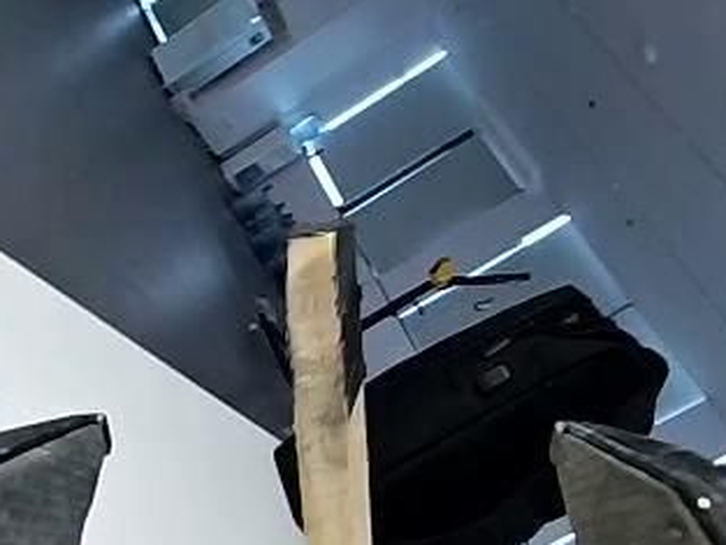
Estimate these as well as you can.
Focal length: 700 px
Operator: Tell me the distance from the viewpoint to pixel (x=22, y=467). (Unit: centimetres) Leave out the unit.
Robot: 7.4
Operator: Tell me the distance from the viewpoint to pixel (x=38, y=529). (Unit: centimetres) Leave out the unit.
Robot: 7.6
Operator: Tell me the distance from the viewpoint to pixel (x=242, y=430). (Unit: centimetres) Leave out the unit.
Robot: 77.6
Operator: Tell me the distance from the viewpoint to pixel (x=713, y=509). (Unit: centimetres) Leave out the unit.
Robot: 6.2
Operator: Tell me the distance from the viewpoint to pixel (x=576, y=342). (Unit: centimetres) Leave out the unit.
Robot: 79.5
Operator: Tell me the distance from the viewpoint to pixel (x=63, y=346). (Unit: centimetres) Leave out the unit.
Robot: 50.0
